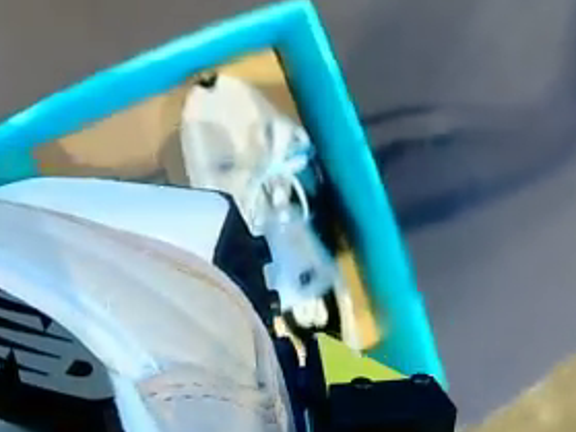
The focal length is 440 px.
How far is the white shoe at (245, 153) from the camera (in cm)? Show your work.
True size ≈ 21.0 cm
Edges: (195, 85), (339, 281)
Size in the image = √((339 − 195)² + (281 − 85)²) = 243 px
Distance = focal length × true size / size in the image = 440 × 21.0 / 243 = 38.0 cm
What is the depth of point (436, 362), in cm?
34.6
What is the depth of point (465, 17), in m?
0.48
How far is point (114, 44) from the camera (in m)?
0.41
